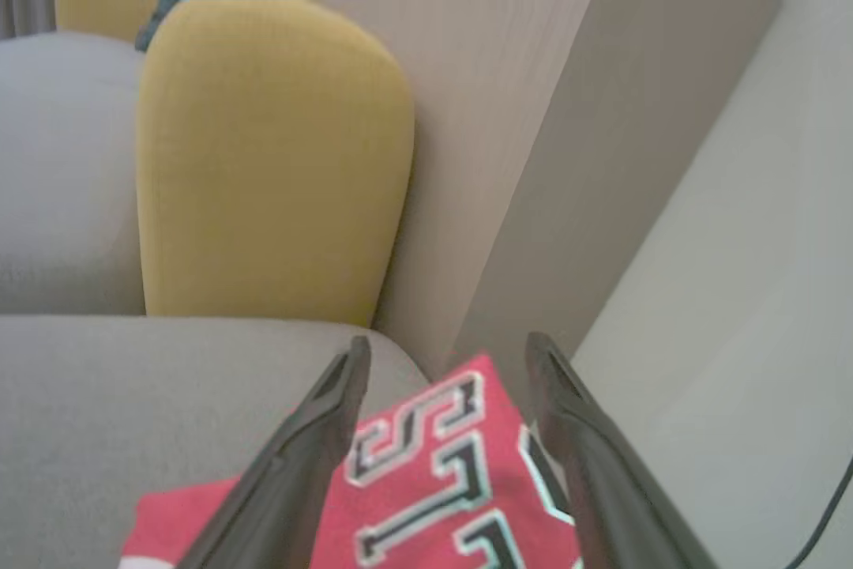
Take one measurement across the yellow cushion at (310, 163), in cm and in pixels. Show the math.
Actual size ≈ 29.9 cm
Edge pixels: (137, 163), (412, 163)
Apparent size = 412 − 137 = 275 px
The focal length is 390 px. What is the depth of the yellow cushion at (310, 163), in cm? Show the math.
Depth = focal length × actual size ÷ apparent size = 390 × 29.9 ÷ 275 = 42.4 cm
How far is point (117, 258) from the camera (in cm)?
51.5
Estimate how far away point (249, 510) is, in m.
0.061
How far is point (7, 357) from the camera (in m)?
0.293
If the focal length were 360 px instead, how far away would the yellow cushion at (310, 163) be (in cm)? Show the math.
Depth = focal length × actual size ÷ apparent size = 360 × 29.9 ÷ 275 = 39.1 cm
